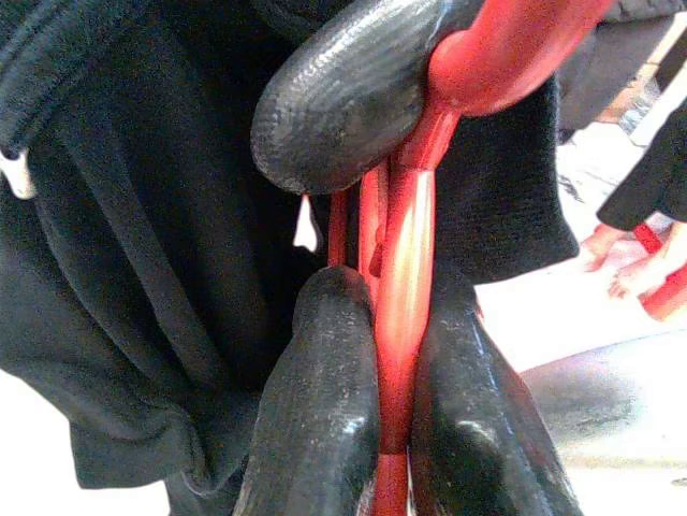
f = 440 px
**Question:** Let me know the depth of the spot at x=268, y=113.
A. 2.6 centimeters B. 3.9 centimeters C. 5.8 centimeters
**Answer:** C

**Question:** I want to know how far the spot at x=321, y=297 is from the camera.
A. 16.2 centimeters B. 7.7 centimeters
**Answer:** B

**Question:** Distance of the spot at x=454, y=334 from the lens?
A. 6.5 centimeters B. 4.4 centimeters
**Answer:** A

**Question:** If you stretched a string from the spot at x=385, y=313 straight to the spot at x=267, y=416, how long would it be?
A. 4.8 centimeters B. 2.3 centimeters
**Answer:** B

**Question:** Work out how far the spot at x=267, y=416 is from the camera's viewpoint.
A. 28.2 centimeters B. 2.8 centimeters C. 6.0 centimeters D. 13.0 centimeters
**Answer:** C

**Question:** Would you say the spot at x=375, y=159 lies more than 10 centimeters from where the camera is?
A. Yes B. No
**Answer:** B

